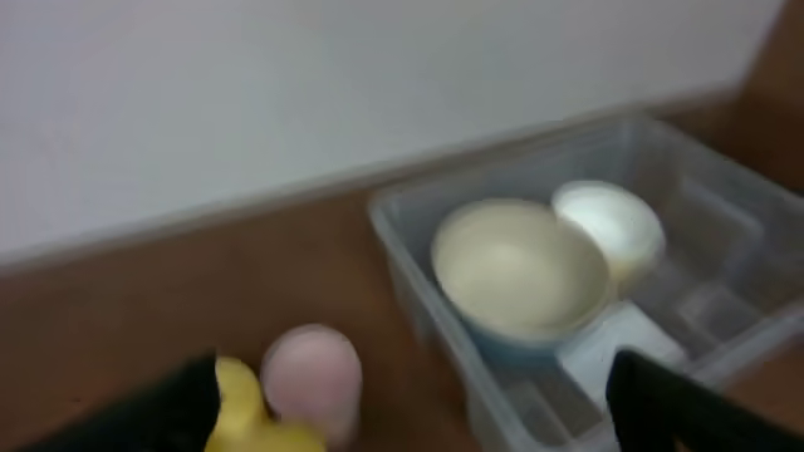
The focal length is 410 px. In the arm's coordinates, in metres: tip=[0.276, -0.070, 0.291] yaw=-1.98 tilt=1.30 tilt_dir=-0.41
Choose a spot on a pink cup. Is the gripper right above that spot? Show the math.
Pink cup: pixel (312, 376)
Where the gripper would land: below the image
Offset right in the image ≈ -0.077 m
Offset up in the image ≈ 0.122 m
Image right, in the arm's axes = (cos(yaw), sin(yaw)) = (cos(-1.98), sin(-1.98)) = (-0.398, -0.917)
Image up, in the arm's axes = (-sin(yaw), cos(yaw)) = (0.917, -0.398)
Move = offset right × image right + offset up × image up = -0.077 × (-0.398, -0.917) + 0.122 × (0.917, -0.398) = (0.143, 0.022) m
Goal = tip + move = (0.276, -0.070) + (0.143, 0.022) = (0.419, -0.048) m
Distance to move = √(0.143² + 0.022²) = 0.145 m
Lined up (within 0.02 m)? 0.145 ≥ 0.02, so no
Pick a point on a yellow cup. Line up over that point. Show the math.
Yellow cup: pixel (241, 401)
Where the gripper would land: below the image
Offset right in the image ≈ -0.127 m
Offset up in the image ≈ 0.097 m
Image right, in the arm's axes = (cos(yaw), sin(yaw)) = (cos(-1.98), sin(-1.98)) = (-0.398, -0.917)
Image up, in the arm's axes = (-sin(yaw), cos(yaw)) = (0.917, -0.398)
Move = offset right × image right + offset up × image up = -0.127 × (-0.398, -0.917) + 0.097 × (0.917, -0.398) = (0.139, 0.078) m
Goal = tip + move = (0.276, -0.070) + (0.139, 0.078) = (0.415, 0.008) m
Distance to move = √(0.139² + 0.078²) = 0.159 m
Lined up already (within 0.02 m)? 0.159 ≥ 0.02, so no
